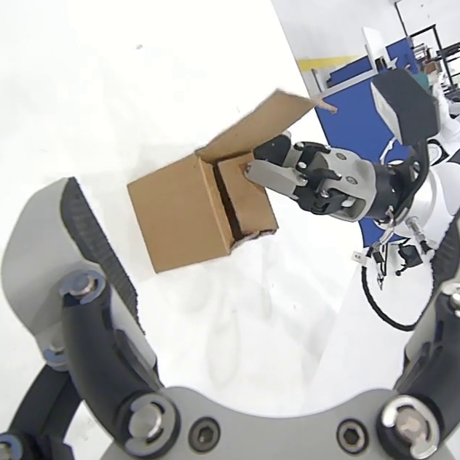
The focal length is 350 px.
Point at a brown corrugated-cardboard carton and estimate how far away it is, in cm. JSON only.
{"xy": [197, 207], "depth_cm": 27.1}
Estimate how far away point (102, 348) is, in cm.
6.7
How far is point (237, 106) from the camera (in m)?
0.479
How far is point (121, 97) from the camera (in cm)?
31.1
